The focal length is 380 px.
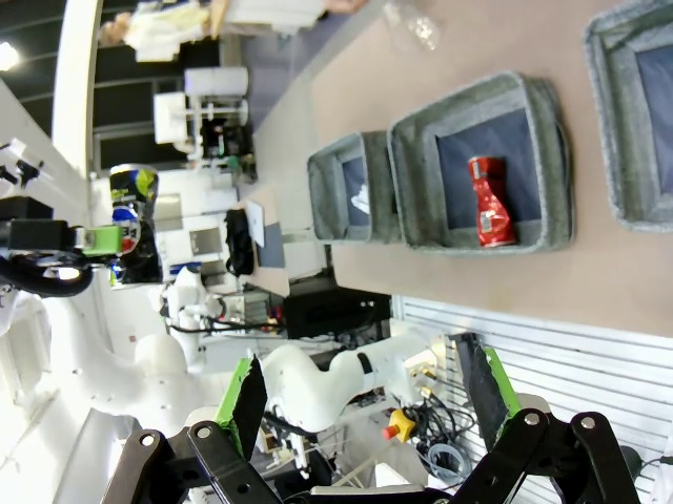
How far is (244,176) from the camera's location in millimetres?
5310

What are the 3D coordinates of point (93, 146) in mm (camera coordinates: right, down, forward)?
(-3839, -1845, 5103)

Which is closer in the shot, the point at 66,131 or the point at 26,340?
the point at 26,340

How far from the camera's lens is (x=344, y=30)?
8.047 ft

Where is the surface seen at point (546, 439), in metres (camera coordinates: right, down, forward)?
(0.058, 0.049, 0.087)

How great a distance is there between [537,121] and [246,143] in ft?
17.243

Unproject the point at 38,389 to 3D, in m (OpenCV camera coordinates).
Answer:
(-2.221, 0.952, 2.163)

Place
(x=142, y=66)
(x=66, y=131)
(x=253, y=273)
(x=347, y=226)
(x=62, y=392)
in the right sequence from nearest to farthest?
(x=347, y=226) → (x=253, y=273) → (x=62, y=392) → (x=66, y=131) → (x=142, y=66)

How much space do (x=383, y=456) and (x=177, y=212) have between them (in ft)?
16.077

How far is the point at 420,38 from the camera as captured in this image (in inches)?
24.04

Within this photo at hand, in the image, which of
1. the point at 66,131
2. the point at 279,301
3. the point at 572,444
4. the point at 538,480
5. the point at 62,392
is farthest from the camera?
the point at 66,131

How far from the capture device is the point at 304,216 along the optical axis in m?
3.581

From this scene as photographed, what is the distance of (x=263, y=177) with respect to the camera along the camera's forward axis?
476.6cm

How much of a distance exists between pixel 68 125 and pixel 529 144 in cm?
624.7

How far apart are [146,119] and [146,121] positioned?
0.037 metres

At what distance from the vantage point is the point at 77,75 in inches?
178.04

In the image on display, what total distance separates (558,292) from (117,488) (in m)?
0.519

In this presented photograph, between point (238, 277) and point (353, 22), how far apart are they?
77.42 inches

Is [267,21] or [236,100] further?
[236,100]

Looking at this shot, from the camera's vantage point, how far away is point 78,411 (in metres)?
2.875

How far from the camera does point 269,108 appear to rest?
4.253m

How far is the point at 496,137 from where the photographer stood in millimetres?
506

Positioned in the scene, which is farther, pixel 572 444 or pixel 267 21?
pixel 267 21
